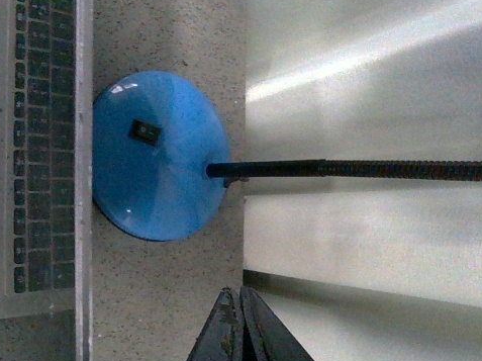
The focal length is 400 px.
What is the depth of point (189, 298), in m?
0.361
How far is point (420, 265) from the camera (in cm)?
26.1
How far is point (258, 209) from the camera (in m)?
0.398
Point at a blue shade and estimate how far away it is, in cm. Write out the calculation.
Position in the image: (155, 190)
Edges: (161, 72), (161, 240)
Size in pixels = 240 − 72 = 168 px
True size ≈ 13.8 cm
Depth = focal length × true size ÷ size in pixels = 400 × 13.8 ÷ 168 = 32.9 cm
